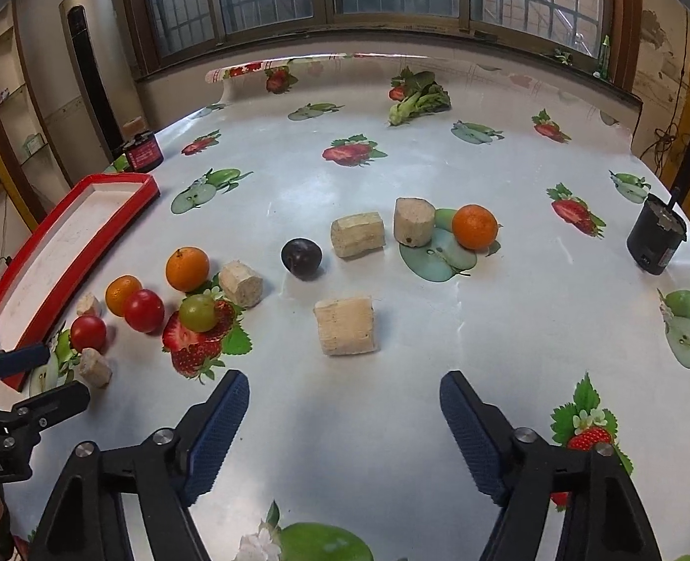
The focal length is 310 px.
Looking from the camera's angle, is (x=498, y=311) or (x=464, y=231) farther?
(x=464, y=231)

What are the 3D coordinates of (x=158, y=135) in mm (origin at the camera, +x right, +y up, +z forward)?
(-363, 288, 465)

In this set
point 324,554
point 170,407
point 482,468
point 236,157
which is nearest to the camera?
point 482,468

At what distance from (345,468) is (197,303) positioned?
13.3 centimetres

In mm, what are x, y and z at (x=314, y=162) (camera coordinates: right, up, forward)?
(-34, 135, 328)

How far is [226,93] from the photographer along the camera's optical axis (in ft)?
1.869

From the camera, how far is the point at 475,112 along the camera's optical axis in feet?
1.409

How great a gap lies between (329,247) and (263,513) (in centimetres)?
18.6

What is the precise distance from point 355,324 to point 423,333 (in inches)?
1.90

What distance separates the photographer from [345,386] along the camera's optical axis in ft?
0.532

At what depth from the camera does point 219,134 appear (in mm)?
441

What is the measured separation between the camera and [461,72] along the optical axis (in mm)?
415

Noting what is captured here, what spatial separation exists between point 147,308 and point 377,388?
0.527 ft

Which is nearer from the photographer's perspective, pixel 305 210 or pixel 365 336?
pixel 365 336

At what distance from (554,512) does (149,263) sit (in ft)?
1.180

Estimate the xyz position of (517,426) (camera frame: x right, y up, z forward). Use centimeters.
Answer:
(9.6, -8.0, 13.6)

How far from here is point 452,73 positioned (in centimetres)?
42.2

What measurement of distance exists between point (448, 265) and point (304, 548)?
203mm

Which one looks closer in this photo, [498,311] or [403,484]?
[403,484]

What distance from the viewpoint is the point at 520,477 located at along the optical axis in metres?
0.053

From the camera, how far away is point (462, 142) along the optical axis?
352 mm

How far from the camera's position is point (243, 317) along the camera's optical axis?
19.7 centimetres

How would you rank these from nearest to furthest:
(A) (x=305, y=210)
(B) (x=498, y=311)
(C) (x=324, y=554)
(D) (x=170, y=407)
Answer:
1. (C) (x=324, y=554)
2. (D) (x=170, y=407)
3. (B) (x=498, y=311)
4. (A) (x=305, y=210)
